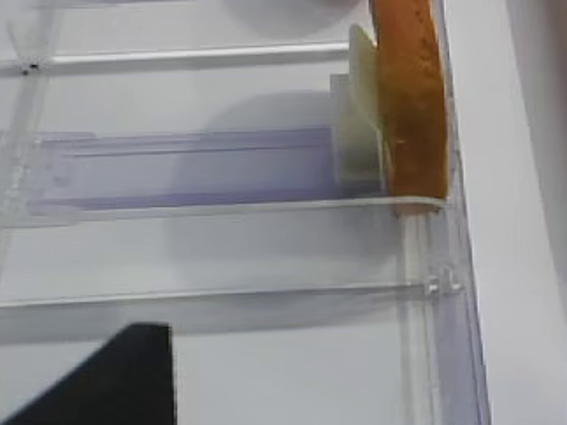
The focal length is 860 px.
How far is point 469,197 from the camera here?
0.350 metres

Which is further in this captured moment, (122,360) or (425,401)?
(425,401)

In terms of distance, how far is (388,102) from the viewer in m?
0.266

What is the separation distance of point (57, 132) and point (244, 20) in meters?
0.102

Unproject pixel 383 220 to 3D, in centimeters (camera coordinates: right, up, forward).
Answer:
(4.1, -0.3, 34.7)

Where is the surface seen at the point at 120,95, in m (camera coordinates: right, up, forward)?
(-0.073, 0.053, 0.396)

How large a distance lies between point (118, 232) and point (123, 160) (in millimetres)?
36

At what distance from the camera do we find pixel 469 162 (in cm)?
36.0

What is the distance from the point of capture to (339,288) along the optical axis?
1.094 feet

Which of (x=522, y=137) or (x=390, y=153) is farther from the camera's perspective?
(x=522, y=137)

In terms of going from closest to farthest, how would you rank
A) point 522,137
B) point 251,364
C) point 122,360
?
point 122,360 → point 251,364 → point 522,137

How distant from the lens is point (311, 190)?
356 mm

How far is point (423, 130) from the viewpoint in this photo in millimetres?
271

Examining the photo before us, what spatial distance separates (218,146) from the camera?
0.375m

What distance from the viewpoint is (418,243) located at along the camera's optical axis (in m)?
0.340

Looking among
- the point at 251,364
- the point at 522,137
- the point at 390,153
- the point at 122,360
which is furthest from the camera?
the point at 522,137

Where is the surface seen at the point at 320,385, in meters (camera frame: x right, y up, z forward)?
(0.014, -0.063, 0.314)

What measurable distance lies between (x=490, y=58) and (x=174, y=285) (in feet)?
0.575

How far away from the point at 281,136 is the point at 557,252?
0.127 meters

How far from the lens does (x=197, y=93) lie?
392 mm

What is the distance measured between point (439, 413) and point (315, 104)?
0.491 feet

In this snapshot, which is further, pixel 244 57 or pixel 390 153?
pixel 244 57

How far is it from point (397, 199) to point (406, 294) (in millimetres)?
51
